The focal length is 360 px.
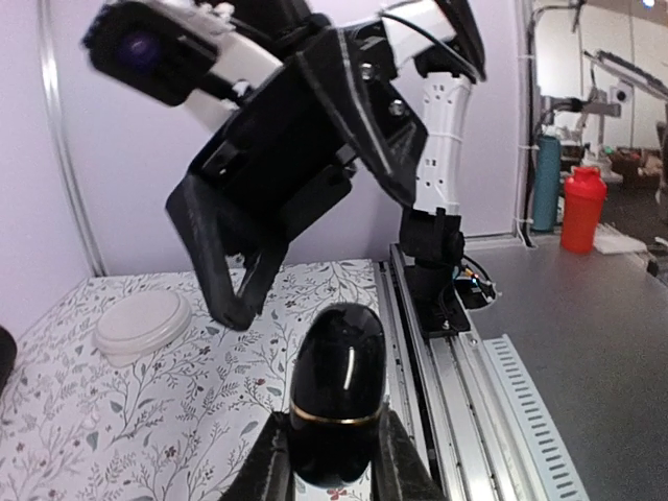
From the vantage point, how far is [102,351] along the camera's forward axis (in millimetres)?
471

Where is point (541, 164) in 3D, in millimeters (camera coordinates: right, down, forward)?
(435, -168, 638)

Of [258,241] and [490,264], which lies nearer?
[258,241]

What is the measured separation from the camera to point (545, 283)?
532 mm

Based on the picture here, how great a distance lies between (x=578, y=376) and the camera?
1.110 ft

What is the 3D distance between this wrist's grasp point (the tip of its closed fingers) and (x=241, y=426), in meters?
0.313

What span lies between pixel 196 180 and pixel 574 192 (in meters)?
0.678

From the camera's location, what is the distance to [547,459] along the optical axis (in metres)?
0.254

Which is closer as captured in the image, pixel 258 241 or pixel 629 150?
pixel 258 241

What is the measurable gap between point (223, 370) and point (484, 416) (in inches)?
12.87

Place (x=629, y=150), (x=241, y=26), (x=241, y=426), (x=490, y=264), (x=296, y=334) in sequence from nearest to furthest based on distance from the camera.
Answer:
(x=241, y=26), (x=241, y=426), (x=296, y=334), (x=490, y=264), (x=629, y=150)

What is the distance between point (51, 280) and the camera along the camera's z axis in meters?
0.631

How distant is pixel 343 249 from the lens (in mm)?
748

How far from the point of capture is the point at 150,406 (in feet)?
1.242

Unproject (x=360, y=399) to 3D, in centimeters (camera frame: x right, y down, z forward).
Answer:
(0.6, 3.3, 7.2)

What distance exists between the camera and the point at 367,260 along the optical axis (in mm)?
695

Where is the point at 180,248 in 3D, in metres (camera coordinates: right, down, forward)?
(-0.346, 0.008, 0.766)

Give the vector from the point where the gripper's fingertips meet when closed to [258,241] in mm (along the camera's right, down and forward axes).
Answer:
(-36, -54, 79)

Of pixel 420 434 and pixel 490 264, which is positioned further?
pixel 490 264

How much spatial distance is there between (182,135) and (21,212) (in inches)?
15.61

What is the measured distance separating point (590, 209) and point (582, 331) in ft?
0.948

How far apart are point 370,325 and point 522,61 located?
704mm

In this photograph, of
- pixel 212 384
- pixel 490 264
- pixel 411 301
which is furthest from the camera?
pixel 490 264

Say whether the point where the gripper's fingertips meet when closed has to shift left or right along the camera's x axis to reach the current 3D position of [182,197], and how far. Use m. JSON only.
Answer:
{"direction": "left", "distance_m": 0.069}

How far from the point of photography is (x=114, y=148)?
67.4 centimetres

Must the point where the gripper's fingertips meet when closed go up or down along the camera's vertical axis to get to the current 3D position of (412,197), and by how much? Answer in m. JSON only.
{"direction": "up", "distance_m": 0.065}
